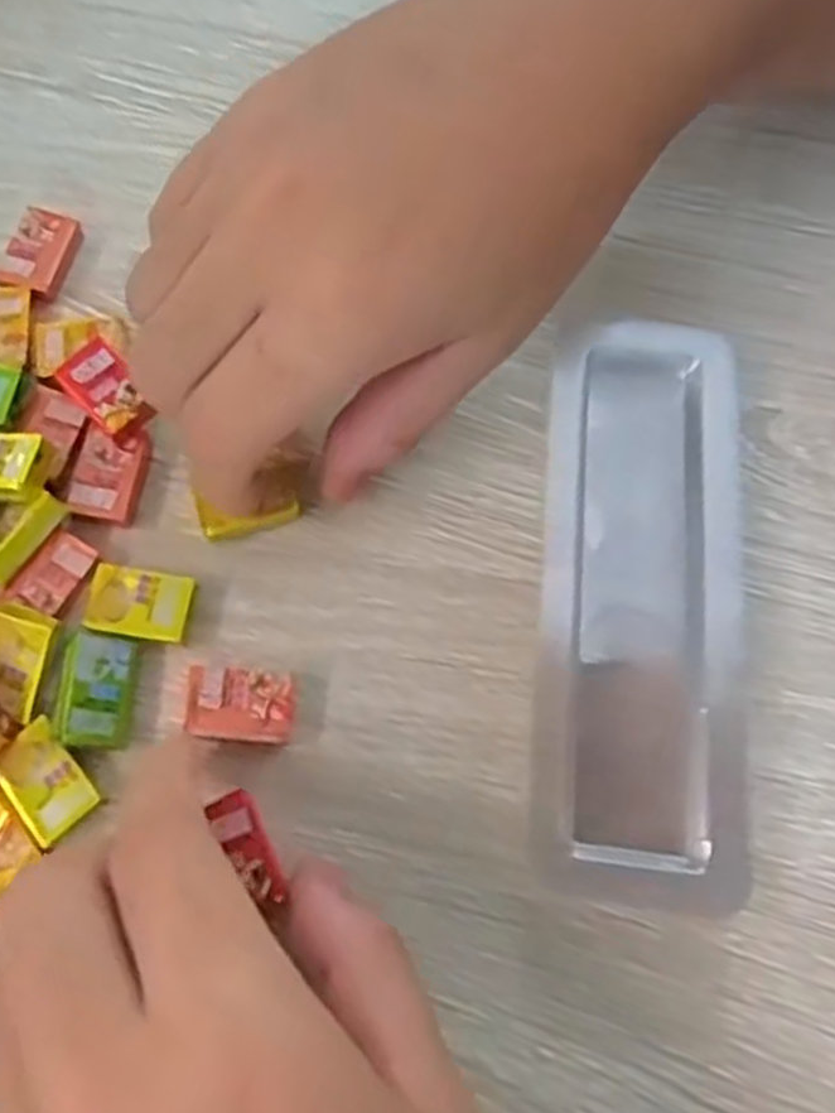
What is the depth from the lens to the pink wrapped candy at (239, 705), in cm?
23.0
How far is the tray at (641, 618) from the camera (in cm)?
23.2
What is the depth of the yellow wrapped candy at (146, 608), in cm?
23.9
